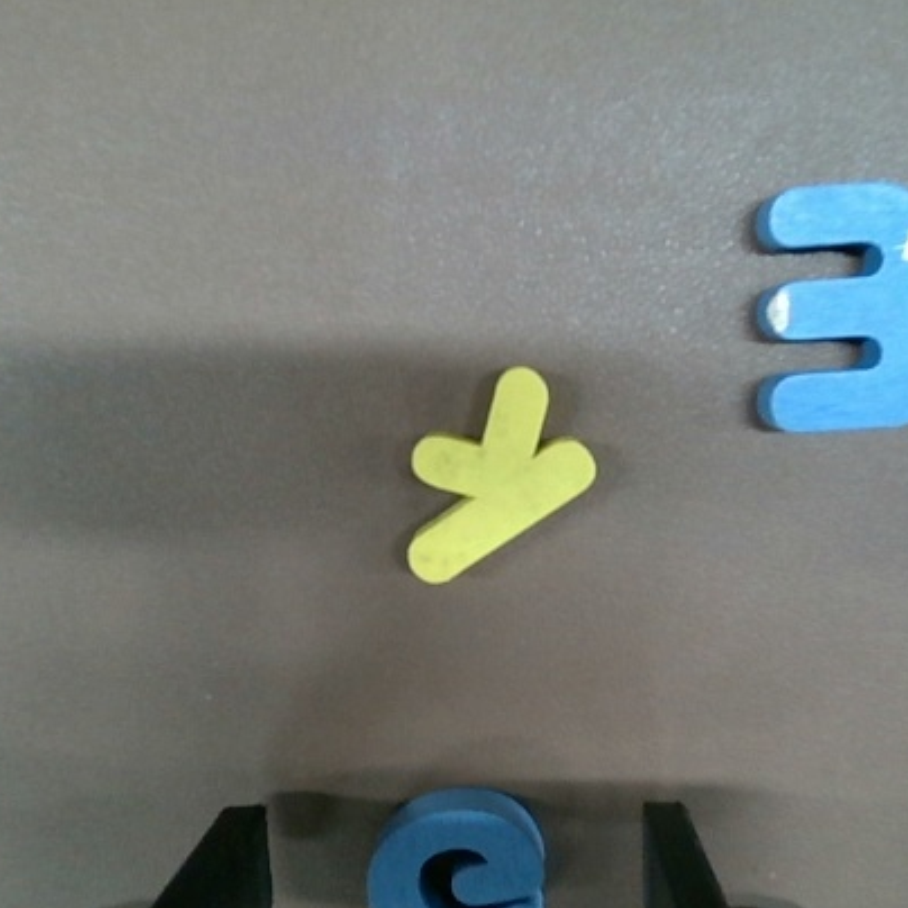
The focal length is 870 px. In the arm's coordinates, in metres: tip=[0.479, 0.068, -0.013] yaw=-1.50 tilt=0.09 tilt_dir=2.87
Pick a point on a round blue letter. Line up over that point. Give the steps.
Round blue letter: pixel (455, 877)
Going straight down, the gripper lands at: (453, 839)
Offset right in the picture ≈ 0.002 m
Offset up in the picture ≈ 0.001 m
Picture right, in the arm's axes = (cos(yaw), sin(yaw)) = (cos(-1.50), sin(-1.50)) = (0.071, -0.997)
Picture up, in the arm's axes = (-sin(yaw), cos(yaw)) = (0.997, 0.071)
Move = offset right · picture right + offset up · picture up = 0.002 · (0.071, -0.997) + 0.001 · (0.997, 0.071) = (0.001, -0.002) m
Target = tip + move = (0.479, 0.068) + (0.001, -0.002) = (0.480, 0.066) m
Distance to move = √(0.001² + (-0.002)²) = 0.002 m
Already lined up (within 0.02 m)? 0.002 < 0.02, so yes
